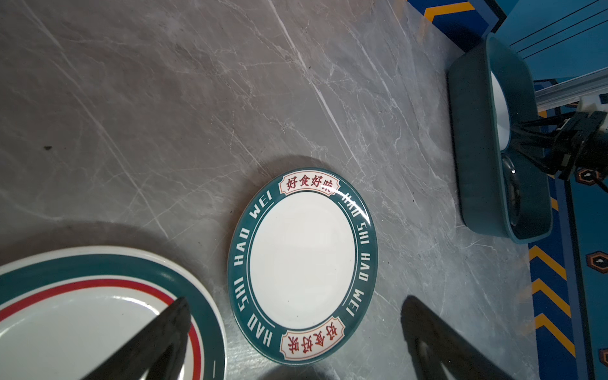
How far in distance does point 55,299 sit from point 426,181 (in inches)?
17.54

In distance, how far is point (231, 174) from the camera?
8.07 inches

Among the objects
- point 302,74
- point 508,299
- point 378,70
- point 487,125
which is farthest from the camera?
point 508,299

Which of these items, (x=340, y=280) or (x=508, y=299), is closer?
(x=340, y=280)

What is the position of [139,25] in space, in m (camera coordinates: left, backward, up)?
(0.138, -0.175, 0.130)

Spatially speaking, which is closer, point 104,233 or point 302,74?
point 104,233

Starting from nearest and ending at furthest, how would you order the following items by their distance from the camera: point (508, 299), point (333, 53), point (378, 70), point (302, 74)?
point (302, 74)
point (333, 53)
point (378, 70)
point (508, 299)

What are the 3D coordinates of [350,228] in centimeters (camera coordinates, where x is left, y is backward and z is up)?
(-5.6, -26.7, -4.3)

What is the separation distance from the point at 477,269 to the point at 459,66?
37.1cm

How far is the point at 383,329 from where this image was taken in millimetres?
293

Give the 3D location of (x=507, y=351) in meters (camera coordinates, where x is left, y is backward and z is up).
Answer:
(-0.430, -0.474, -0.318)

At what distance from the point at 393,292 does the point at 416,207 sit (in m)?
0.129

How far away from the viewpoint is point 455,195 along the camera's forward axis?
0.420m

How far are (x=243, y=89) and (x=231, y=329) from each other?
8.46 inches

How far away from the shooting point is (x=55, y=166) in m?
0.144

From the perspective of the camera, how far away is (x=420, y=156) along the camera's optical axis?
14.64 inches

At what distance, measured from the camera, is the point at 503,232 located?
0.362m

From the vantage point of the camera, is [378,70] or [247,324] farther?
[378,70]

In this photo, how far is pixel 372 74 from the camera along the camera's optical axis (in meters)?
0.326

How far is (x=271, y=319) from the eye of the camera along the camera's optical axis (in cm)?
20.6

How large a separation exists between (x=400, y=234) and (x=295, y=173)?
7.95 inches

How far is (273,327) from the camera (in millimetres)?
205

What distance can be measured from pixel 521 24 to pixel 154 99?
677 millimetres
